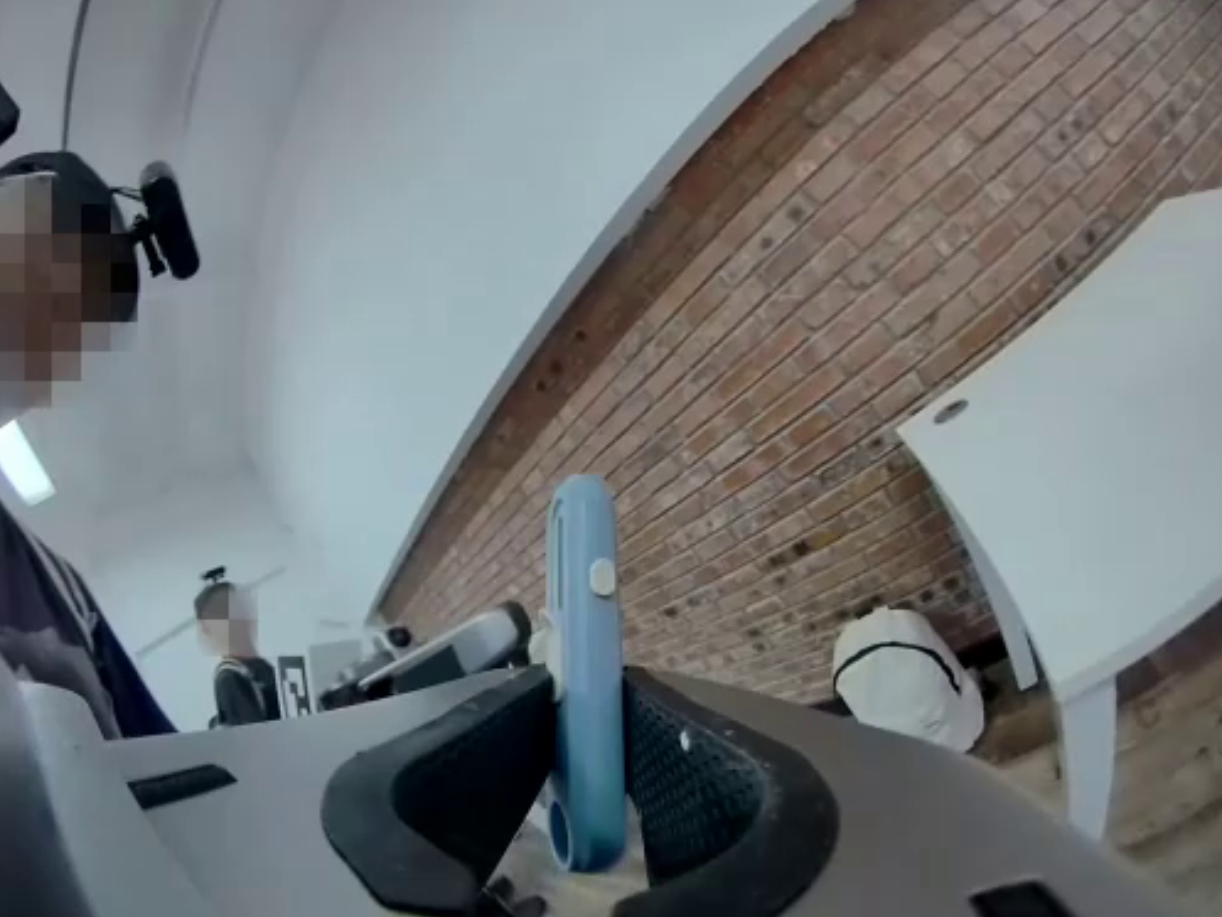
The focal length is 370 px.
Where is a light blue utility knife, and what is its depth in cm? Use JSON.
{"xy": [583, 665], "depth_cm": 10.1}
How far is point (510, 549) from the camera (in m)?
1.374
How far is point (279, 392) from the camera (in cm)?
168.2
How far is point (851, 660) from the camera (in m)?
0.666
